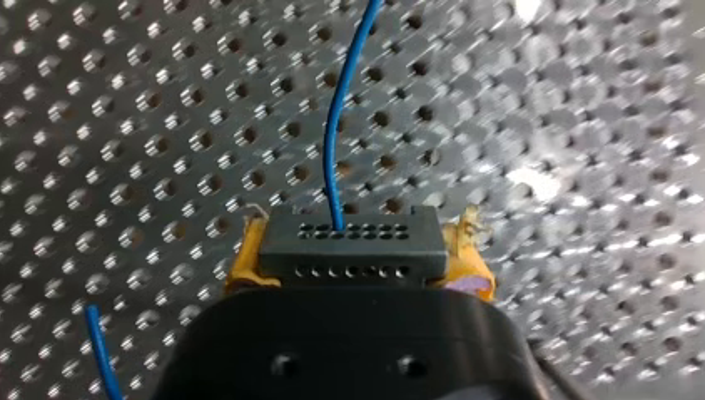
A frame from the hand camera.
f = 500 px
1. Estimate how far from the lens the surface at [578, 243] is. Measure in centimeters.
22.6cm.
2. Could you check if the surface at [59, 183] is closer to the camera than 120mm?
No.
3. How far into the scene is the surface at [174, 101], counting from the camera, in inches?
8.7in.
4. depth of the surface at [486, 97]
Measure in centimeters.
21.8cm.
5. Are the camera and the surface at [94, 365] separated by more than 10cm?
Yes.
